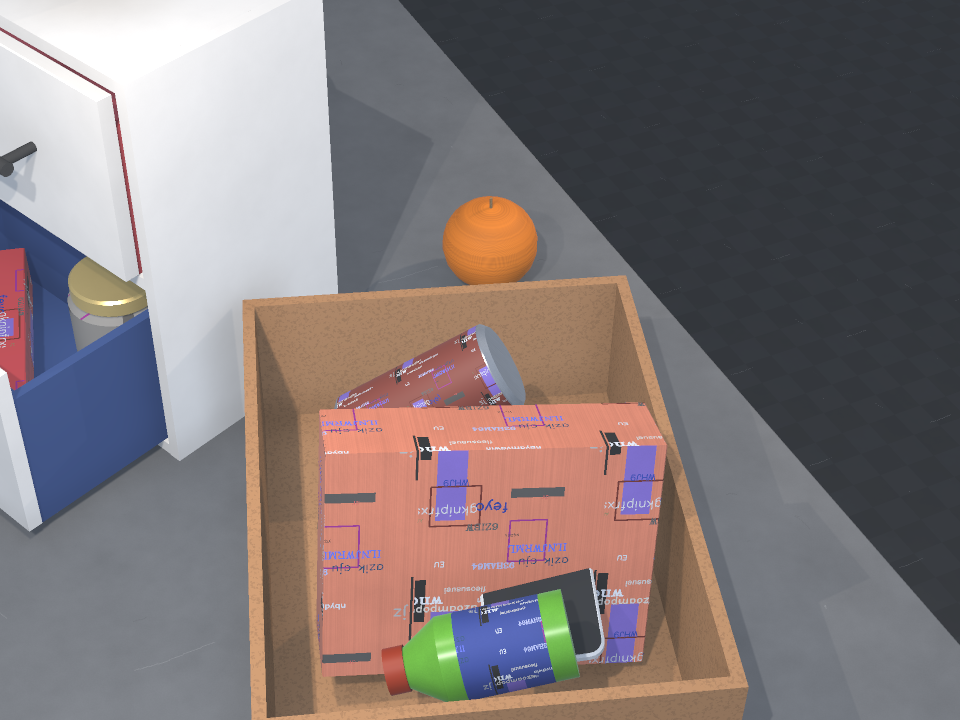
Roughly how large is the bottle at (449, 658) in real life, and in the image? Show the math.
True size ≈ 12.0 cm
Edge pixels: (384, 673), (570, 632)
Size in pixels = √((570 − 384)² + (673 − 632)²) = 190 px
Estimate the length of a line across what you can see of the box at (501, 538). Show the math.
True size ≈ 22.4 cm
Edge pixels: (317, 543), (656, 535)
Size in pixels = √((656 − 317)² + (543 − 535)²) = 339 px
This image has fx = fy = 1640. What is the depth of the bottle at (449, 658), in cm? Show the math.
Depth = focal length × true size / size in pixels = 1640 × 12.0 / 190 = 103.6 cm
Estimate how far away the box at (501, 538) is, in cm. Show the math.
Depth = focal length × true size / size in pixels = 1640 × 22.4 / 339 = 108.4 cm
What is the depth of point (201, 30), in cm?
112.3
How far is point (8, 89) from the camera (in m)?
1.154
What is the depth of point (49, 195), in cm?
119.4
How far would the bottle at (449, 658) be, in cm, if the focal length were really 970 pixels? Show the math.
Depth = focal length × true size / size in pixels = 970 × 12.0 / 190 = 61.3 cm
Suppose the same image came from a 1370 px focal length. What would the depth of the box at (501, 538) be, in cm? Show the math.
Depth = focal length × true size / size in pixels = 1370 × 22.4 / 339 = 90.5 cm
